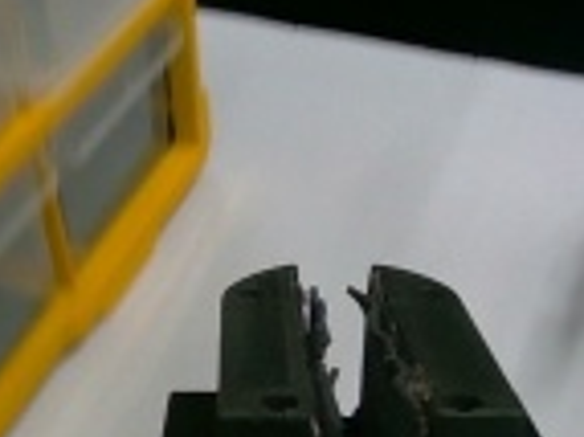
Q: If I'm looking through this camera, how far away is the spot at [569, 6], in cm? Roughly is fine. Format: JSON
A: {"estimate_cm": 132}
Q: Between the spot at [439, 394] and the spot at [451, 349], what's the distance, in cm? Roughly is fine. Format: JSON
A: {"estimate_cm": 1}
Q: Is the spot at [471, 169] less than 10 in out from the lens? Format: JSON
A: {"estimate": false}
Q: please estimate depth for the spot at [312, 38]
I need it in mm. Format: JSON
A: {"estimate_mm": 624}
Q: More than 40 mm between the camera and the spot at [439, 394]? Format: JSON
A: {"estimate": true}
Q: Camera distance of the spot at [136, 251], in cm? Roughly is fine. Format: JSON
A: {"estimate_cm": 44}
